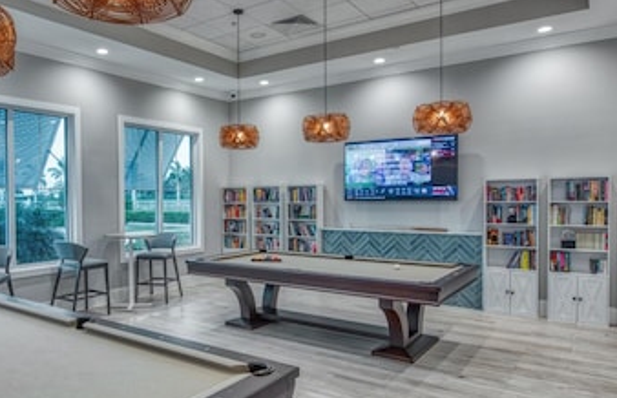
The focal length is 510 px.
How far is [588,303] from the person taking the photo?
621 cm

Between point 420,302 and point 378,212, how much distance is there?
3.81 meters

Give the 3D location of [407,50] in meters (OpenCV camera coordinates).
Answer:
(1.16, -1.84, 6.90)

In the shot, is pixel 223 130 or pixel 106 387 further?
pixel 223 130

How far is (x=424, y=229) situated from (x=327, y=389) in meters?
3.87

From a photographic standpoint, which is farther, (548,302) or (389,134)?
(389,134)

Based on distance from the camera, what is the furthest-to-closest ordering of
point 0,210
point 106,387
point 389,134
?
point 389,134 > point 0,210 > point 106,387

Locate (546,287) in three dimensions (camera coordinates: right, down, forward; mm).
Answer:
(2659, 1050, 6518)

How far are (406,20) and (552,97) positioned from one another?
6.34 feet

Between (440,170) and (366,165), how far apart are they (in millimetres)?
1033

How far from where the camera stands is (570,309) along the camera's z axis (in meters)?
6.27

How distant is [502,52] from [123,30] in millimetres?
4620

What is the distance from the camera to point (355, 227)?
313 inches

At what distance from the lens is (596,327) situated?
20.0 ft

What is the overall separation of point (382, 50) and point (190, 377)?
232 inches

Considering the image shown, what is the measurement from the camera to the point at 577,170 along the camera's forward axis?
6642mm

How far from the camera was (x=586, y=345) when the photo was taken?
17.4 feet

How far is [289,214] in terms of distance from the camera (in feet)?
27.5

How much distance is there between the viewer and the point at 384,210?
7.75m

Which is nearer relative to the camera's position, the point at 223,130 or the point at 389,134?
the point at 223,130

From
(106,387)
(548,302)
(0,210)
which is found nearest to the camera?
(106,387)

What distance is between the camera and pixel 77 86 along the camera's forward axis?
6.20m

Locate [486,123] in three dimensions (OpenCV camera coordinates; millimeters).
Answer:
(2149, -929, 7109)
